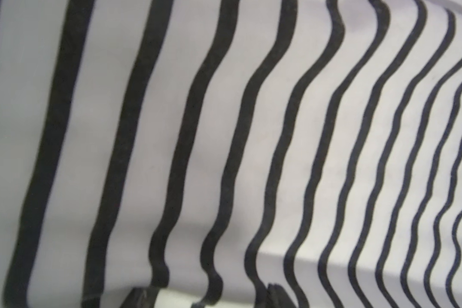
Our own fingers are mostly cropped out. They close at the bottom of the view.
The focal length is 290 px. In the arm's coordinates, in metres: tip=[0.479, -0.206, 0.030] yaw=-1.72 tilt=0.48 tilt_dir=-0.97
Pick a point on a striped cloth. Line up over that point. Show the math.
Striped cloth: at (120, 92)
Going straight down, the gripper lands at: (197, 287)
Offset right in the picture ≈ -0.024 m
Offset up in the picture ≈ 0.064 m
Picture right, in the arm's axes = (cos(yaw), sin(yaw)) = (cos(-1.72), sin(-1.72)) = (-0.149, -0.989)
Picture up, in the arm's axes = (-sin(yaw), cos(yaw)) = (0.989, -0.149)
Move = offset right × picture right + offset up × picture up = -0.024 × (-0.149, -0.989) + 0.064 × (0.989, -0.149) = (0.067, 0.014) m
Target = tip + move = (0.479, -0.206) + (0.067, 0.014) = (0.546, -0.192) m
Distance to move = √(0.067² + 0.014²) = 0.068 m
Already lined up (within 0.02 m)? 0.068 ≥ 0.02, so no
